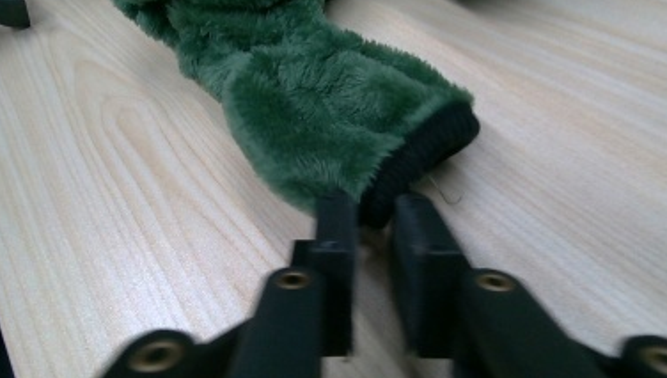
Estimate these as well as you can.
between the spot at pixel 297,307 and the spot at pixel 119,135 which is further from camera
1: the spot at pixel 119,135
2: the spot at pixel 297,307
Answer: 1
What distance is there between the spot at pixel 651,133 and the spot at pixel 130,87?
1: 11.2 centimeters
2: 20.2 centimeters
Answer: 2
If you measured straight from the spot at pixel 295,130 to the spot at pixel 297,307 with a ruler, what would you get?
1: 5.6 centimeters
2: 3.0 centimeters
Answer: 1
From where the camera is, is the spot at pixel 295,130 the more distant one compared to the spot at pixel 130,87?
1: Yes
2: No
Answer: 2
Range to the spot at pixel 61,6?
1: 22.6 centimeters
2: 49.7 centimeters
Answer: 1
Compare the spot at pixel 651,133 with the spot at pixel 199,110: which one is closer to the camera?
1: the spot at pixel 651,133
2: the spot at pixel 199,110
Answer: 1
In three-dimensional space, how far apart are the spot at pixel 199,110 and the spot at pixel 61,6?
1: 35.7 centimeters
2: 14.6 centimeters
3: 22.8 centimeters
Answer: 2
